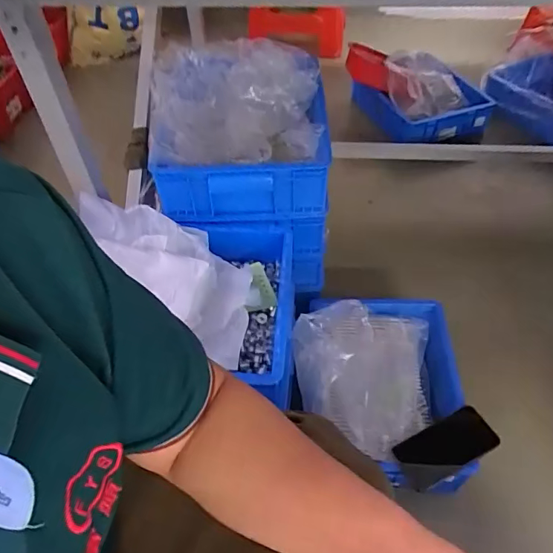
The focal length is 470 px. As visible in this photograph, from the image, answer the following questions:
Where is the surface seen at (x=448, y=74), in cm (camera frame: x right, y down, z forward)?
(52.8, -62.0, 143.7)

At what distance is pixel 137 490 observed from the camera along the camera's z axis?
38.9 cm

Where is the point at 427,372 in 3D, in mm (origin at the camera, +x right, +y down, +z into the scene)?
(274, 174, 853)

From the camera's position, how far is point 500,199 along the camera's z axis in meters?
1.324

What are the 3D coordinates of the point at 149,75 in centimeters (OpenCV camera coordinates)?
(-23.9, -37.7, 87.7)

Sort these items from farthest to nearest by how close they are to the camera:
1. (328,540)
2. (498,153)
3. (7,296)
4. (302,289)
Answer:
(498,153) > (302,289) > (328,540) > (7,296)

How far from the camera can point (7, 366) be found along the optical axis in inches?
7.57

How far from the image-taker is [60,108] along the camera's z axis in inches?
25.55

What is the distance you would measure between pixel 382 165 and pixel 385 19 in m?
1.001

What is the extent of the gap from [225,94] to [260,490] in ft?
2.457

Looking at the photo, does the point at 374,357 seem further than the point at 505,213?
No

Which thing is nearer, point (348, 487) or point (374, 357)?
point (348, 487)

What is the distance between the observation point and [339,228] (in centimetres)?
142.3

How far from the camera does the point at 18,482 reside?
0.184 meters

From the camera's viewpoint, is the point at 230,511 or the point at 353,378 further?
the point at 353,378

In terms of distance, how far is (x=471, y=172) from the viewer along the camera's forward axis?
1270mm

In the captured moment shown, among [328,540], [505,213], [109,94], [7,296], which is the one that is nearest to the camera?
[7,296]

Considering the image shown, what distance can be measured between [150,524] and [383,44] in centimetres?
224.7

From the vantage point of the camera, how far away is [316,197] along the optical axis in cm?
78.7

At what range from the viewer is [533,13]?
1.883 metres

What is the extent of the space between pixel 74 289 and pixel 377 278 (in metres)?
0.997

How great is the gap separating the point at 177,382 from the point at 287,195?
525mm

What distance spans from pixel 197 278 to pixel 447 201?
3.040ft
